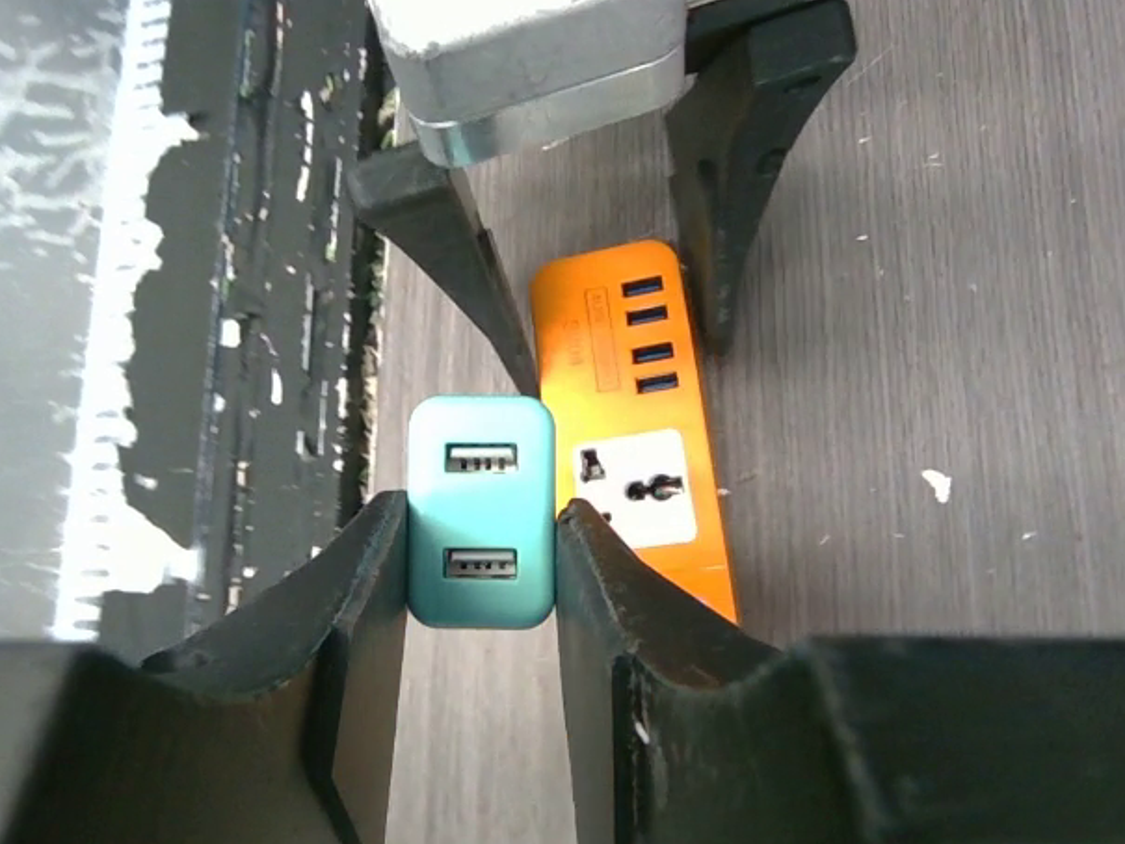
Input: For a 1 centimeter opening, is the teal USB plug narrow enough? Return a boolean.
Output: False
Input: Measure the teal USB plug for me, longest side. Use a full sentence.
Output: Taking its longest dimension, the teal USB plug measures about 3.9 centimeters.
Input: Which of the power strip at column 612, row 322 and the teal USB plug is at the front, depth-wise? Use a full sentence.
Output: Out of the power strip at column 612, row 322 and the teal USB plug, closest to the camera is the teal USB plug.
